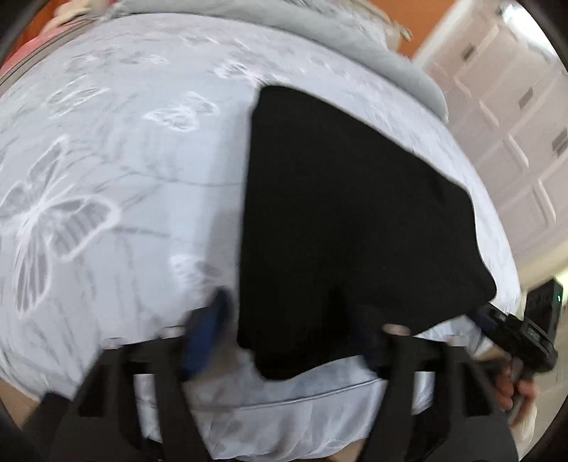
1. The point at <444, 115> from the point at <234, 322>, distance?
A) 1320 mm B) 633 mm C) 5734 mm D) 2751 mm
A
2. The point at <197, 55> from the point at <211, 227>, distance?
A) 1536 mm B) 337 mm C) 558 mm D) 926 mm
B
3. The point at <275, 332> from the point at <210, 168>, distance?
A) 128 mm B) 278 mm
A
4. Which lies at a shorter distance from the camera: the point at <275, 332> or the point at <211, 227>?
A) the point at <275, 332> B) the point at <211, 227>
A
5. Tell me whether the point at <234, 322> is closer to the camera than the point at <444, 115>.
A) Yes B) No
A
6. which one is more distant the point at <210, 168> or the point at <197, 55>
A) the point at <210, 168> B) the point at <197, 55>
B
